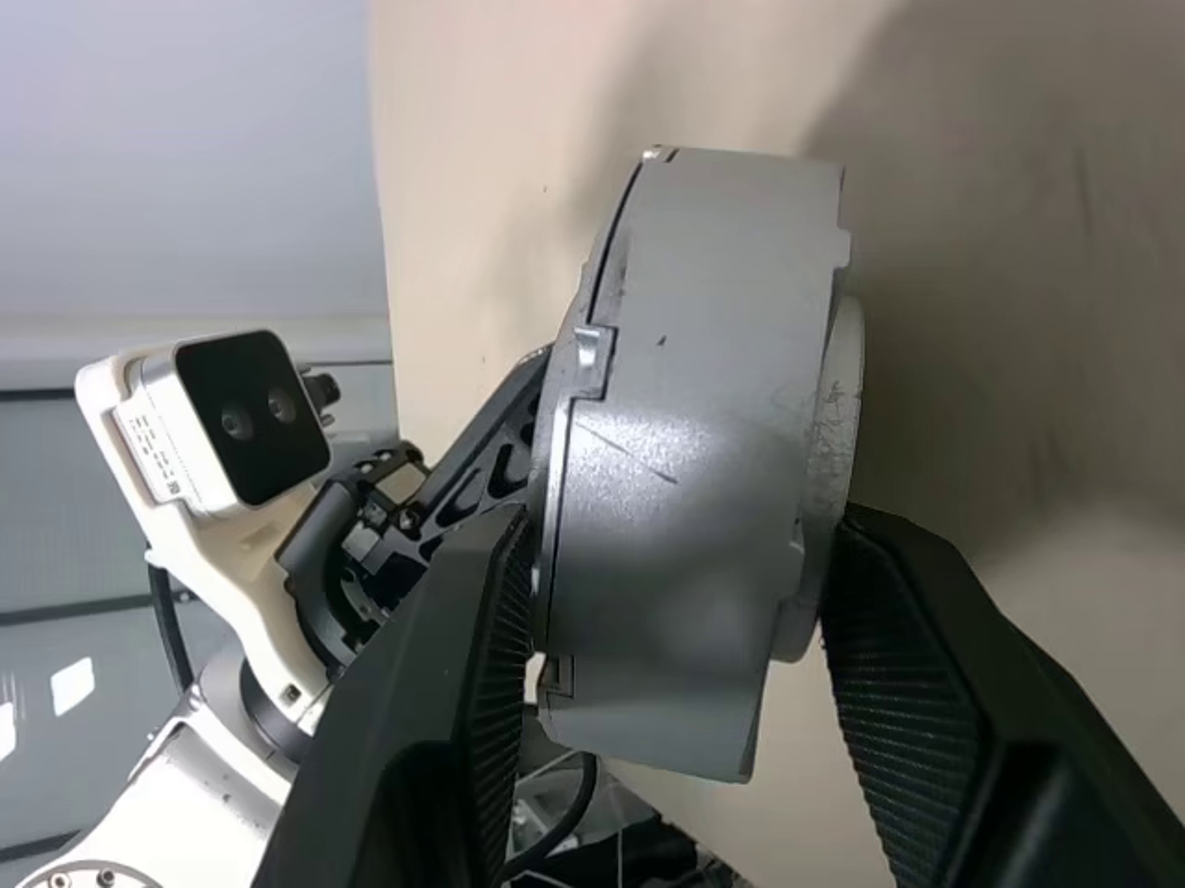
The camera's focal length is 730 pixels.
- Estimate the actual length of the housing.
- 8.1 centimeters
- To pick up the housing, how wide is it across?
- 3.7 centimeters
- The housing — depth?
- 8.1 centimeters
